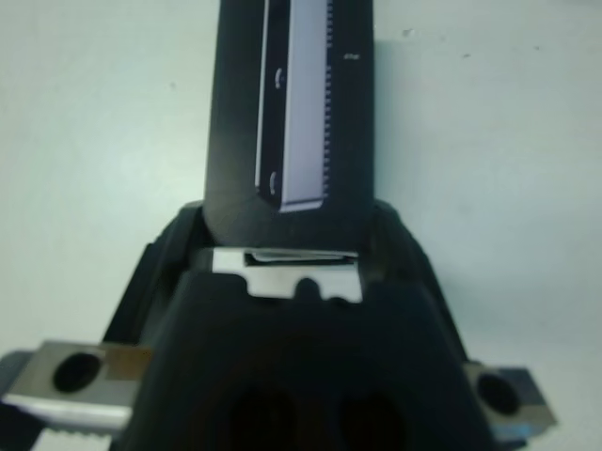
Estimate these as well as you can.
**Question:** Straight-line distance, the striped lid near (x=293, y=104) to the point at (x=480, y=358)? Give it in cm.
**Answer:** About 14.3 centimeters.

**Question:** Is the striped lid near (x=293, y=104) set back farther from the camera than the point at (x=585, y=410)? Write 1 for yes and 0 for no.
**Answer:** 0

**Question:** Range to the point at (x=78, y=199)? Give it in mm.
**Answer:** That's 156 millimeters.

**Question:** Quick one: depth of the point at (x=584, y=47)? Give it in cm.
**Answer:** Approximately 13.1 centimeters.

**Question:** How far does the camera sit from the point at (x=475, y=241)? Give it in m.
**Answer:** 0.133 meters or so.

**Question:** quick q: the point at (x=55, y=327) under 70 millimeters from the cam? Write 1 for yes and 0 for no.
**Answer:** 0

